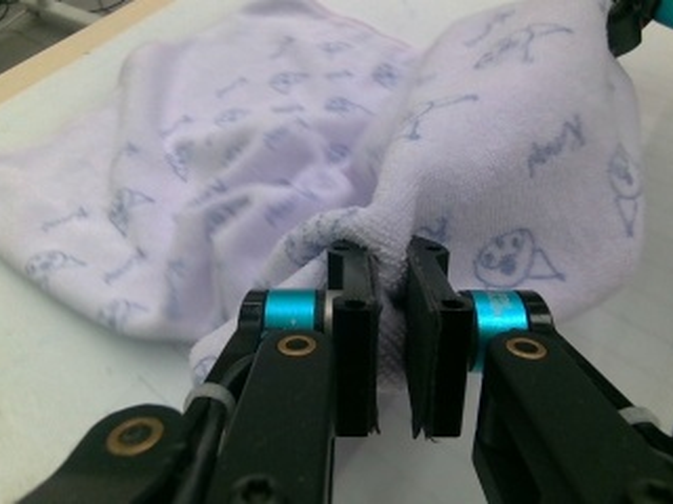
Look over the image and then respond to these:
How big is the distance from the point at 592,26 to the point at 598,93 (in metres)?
0.032

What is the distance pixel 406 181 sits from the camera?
0.117 m

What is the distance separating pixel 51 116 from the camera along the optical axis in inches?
13.11

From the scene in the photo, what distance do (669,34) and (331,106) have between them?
0.266 metres

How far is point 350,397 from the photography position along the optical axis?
0.269ft

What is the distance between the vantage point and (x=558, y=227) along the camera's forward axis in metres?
0.131

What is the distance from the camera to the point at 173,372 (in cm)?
21.3

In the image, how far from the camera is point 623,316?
21.4 centimetres

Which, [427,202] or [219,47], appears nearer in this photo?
[427,202]

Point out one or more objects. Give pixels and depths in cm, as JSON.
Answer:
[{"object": "fabric", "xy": [480, 158], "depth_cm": 11.8}]

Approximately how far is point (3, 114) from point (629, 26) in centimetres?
39.7

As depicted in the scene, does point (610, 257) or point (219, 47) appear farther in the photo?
point (219, 47)

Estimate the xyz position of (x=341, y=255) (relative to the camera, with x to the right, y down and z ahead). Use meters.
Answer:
(0.001, 0.001, 0.103)

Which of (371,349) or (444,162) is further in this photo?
(444,162)

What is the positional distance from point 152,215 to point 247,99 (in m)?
0.115

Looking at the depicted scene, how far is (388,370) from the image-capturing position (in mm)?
111

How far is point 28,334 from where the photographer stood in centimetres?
23.0

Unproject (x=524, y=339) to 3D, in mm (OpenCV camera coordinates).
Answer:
(31, 14, 74)
